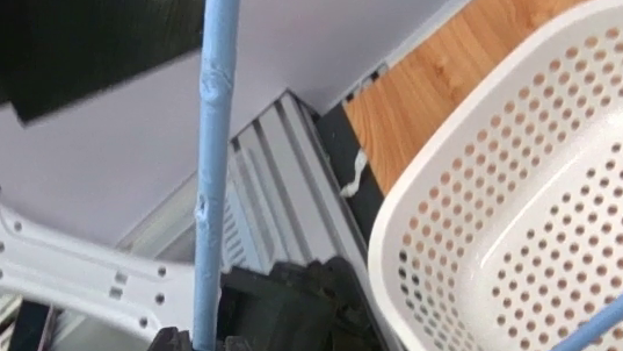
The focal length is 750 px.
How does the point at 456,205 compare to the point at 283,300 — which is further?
the point at 456,205

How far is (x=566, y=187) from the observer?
0.524m

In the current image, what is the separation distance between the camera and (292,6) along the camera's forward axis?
703 millimetres

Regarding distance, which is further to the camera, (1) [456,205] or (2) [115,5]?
(1) [456,205]

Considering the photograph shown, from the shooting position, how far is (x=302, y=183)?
69.9 centimetres

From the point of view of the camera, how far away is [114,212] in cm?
81.0

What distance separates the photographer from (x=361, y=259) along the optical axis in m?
0.613

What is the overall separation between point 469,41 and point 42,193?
0.439 meters

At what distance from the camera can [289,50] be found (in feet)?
2.417

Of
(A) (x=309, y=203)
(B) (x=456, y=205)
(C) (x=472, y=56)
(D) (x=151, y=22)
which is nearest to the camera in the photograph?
(D) (x=151, y=22)

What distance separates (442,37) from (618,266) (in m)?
0.268

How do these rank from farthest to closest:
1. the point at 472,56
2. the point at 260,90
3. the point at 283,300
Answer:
the point at 260,90 → the point at 472,56 → the point at 283,300

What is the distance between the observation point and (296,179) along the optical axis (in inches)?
27.75

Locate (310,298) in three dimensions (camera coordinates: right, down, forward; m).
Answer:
(-0.002, 0.077, 0.466)

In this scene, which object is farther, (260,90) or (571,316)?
(260,90)

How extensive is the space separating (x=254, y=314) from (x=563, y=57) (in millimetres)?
246

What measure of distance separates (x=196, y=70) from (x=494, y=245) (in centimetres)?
33.7

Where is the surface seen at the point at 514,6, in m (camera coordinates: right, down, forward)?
(0.156, -0.130, 0.633)

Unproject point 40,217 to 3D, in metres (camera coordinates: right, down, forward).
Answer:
(-0.293, 0.044, 0.776)

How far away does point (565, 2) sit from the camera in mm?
603

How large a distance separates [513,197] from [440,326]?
11.1cm

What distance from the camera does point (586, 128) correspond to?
0.525 m

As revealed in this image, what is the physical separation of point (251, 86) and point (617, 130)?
0.357 meters
